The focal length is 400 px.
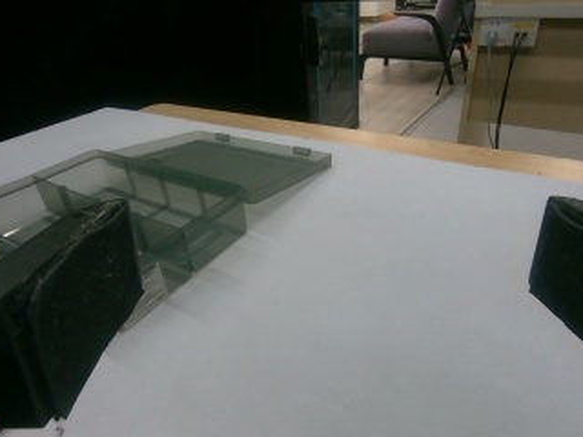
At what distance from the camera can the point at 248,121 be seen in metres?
0.616

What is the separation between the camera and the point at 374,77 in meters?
3.625

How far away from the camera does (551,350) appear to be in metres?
0.201

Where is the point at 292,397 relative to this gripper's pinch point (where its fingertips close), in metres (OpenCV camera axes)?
(-0.012, 0.083, 0.085)

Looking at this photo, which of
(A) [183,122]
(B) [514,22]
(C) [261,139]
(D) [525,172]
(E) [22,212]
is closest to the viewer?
(E) [22,212]

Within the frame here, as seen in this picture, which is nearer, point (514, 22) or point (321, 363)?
point (321, 363)

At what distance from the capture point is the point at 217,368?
218 mm

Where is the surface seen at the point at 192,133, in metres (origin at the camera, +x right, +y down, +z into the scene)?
(-0.133, -0.114, 0.537)

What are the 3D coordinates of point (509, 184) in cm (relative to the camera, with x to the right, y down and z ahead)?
(19.8, -3.1, 35.1)

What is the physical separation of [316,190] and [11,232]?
0.904 ft

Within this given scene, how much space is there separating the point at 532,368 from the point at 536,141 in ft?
4.624

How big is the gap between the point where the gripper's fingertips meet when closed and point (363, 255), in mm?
181

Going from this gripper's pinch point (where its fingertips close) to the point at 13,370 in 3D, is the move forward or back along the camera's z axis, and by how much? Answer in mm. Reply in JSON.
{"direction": "back", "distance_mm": 55}

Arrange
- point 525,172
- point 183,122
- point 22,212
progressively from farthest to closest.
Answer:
point 183,122 > point 525,172 > point 22,212

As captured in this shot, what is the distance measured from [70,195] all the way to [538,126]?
57.59 inches

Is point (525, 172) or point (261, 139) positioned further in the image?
point (261, 139)

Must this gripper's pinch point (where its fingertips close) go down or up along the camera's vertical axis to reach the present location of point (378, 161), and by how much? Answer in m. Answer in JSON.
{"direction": "up", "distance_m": 0.069}

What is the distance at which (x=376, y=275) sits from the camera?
26.8cm

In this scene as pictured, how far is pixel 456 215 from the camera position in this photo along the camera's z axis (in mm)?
318

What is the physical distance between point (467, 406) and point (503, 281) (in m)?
0.099

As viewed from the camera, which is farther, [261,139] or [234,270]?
[261,139]

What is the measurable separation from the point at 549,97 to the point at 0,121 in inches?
59.40

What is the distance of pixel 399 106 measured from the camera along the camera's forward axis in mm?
2820

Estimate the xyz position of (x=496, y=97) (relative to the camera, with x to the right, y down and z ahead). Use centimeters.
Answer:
(73.1, -43.2, 137.8)

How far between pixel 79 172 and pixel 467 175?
14.85 inches

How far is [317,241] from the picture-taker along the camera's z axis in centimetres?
31.0

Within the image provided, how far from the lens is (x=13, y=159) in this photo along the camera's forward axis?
21.14 inches
